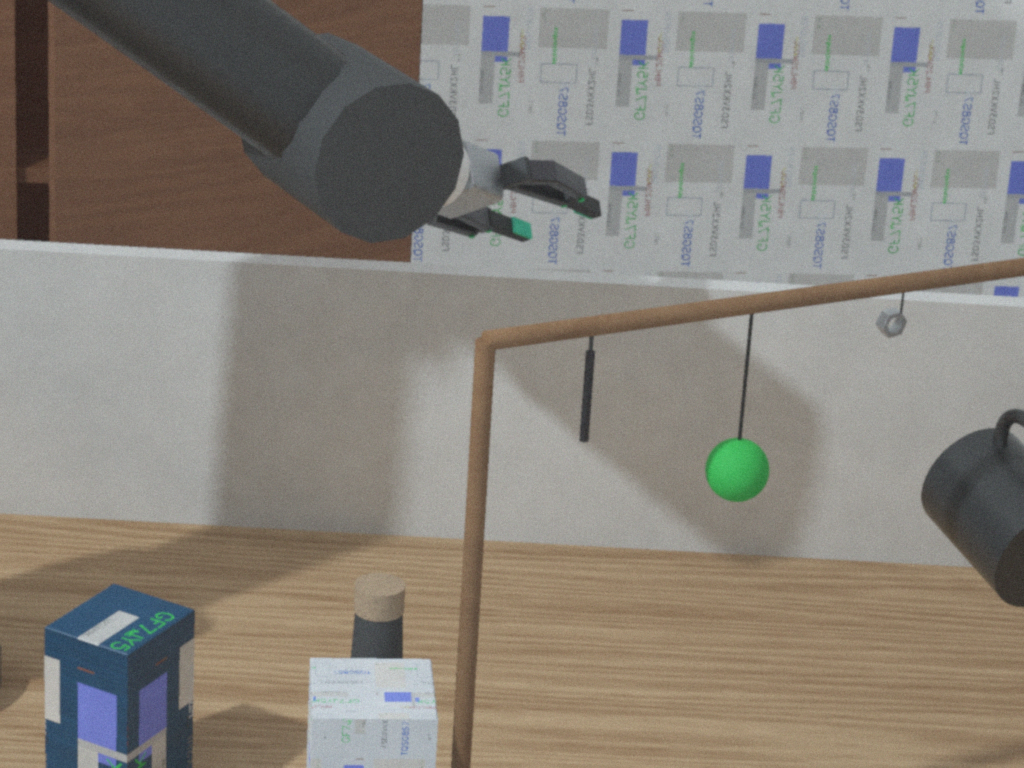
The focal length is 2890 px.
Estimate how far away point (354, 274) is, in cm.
221.1
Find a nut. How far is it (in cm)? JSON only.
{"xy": [885, 320], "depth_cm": 179.9}
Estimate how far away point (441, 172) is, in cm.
191.3
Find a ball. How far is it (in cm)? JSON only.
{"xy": [737, 469], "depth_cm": 176.9}
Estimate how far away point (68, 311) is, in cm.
222.5
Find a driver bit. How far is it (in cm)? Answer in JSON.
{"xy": [587, 396], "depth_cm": 171.0}
